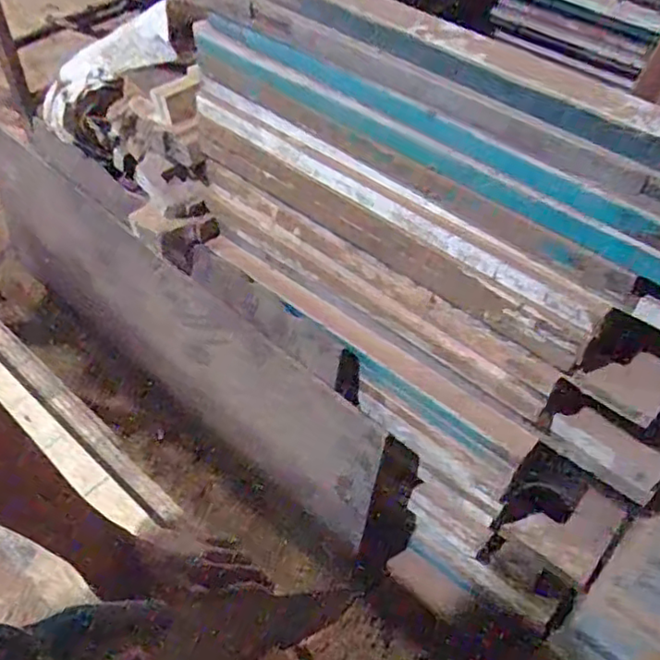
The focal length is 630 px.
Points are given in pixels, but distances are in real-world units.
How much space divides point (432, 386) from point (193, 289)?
0.552 metres

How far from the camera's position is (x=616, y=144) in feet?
2.099

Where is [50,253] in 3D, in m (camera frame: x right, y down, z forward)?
(-0.774, -0.209, 1.791)

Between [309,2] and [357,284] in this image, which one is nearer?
[309,2]

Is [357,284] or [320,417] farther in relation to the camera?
[320,417]

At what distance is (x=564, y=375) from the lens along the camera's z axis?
0.787 meters

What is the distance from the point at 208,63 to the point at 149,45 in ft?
1.196

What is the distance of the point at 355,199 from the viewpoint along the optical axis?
89.3cm

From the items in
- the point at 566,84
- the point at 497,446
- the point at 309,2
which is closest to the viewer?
the point at 566,84

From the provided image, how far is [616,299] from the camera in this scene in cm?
69.3

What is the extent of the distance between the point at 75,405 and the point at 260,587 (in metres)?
0.786

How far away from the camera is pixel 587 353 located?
0.749 m

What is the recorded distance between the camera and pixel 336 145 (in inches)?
34.47

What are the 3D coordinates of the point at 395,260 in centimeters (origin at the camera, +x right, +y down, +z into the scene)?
(9.4, -10.0, 90.4)

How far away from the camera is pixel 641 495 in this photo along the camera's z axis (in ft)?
2.775

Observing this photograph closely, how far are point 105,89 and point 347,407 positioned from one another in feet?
2.821

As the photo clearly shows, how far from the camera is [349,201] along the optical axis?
2.955 feet

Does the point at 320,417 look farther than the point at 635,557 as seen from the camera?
Yes

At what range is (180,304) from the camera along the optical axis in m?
1.374

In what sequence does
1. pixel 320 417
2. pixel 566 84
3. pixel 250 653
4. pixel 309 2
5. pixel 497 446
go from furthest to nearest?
1. pixel 250 653
2. pixel 320 417
3. pixel 497 446
4. pixel 309 2
5. pixel 566 84

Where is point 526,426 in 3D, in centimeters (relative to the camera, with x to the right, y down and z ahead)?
(29.3, 14.4, 91.4)

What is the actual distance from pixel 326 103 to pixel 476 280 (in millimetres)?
307

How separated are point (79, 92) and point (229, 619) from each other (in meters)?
1.183
